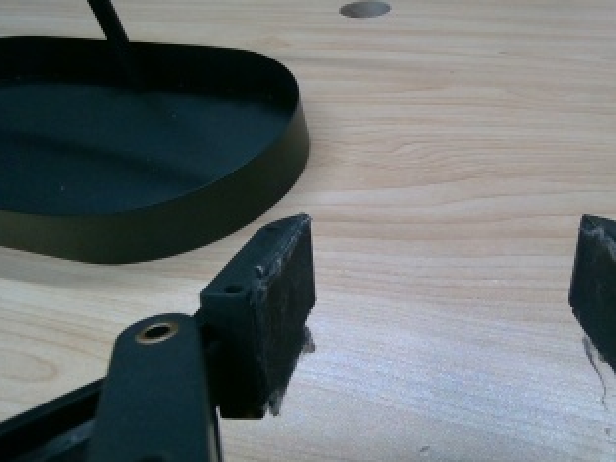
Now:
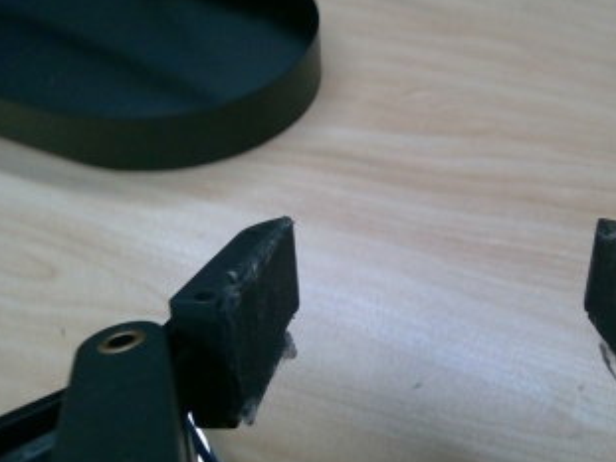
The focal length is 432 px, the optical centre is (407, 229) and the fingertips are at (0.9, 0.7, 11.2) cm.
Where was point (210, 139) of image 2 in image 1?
[203, 220]
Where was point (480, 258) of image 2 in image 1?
[481, 302]
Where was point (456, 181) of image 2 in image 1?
[449, 227]
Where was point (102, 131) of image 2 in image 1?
[98, 227]
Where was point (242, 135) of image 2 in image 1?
[236, 212]
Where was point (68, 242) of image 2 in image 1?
[70, 340]
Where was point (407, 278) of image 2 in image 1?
[405, 333]
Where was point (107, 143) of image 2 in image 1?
[106, 238]
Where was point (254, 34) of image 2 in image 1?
[245, 117]
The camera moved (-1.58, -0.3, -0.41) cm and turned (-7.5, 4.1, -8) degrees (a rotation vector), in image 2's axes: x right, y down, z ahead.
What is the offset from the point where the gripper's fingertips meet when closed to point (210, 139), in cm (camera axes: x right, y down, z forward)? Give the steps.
Same point in image 1: (203, 220)
Lens distortion: small
Without the rotation = (203, 220) rotated by (7.5, -4.1, 8) degrees = (168, 129)
Parallax in x = 168 - 210 = -42 px
Pixels from centre = 168 - 407 = -239 px
Depth = (focal length * move right - pixels from centre * move ahead) / parallax = (432 * (-1.58) - (-239) * (-0.41)) / (-42) = (-682.56 - 97.99) / (-42) = -780.55 / (-42) = 18.6 cm
Right of the camera = (x - centre x) * depth / focal length = (210 - 407) * 18.6 / 432 = -8.5 cm
Down from the camera = (y - centre y) * depth / focal length = (139 - 229) * 18.6 / 432 = -3.9 cm
Offset = (right, down, depth) - fingertips = (-8.5, -3.9, 18.6) - (0.9, 0.7, 11.2) = (-9.4, -4.6, 7.4) cm
Between the fingers? no
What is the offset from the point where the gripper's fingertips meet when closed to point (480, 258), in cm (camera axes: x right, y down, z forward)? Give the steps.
Same point in image 1: (481, 302)
Lens distortion: small
Without the rotation = (481, 302) rotated by (7.5, -4.1, 8) degrees = (442, 252)
Parallax in x = 442 - 480 = -38 px
Pixels from centre = 442 - 407 = 35 px
Depth = (focal length * move right - pixels from centre * move ahead) / parallax = (432 * (-1.58) - 35 * (-0.41)) / (-38) = (-682.56 - (-14.35)) / (-38) = -668.21 / (-38) = 17.6 cm
Right of the camera = (x - centre x) * depth / focal length = (480 - 407) * 17.6 / 432 = 3.0 cm
Down from the camera = (y - centre y) * depth / focal length = (258 - 229) * 17.6 / 432 = 1.2 cm
Offset = (right, down, depth) - fingertips = (3.0, 1.2, 17.6) - (0.9, 0.7, 11.2) = (2.1, 0.5, 6.4) cm
Between the fingers? no
